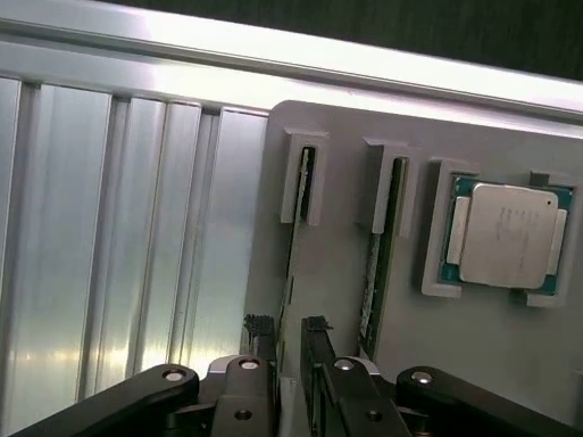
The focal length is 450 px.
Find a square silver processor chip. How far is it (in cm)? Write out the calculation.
Location: (511, 220)
Endpoints: (501, 286), (516, 187)
Span in pixels = √((516 - 501)² + (286 - 187)²) = 100 px
Real span ≈ 4.2 cm
Depth = focal length × real span / span in pixels = 450 × 4.2 / 100 = 18.9 cm
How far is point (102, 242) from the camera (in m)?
0.20
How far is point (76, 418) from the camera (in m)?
0.08
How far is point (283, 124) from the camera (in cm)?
19.3
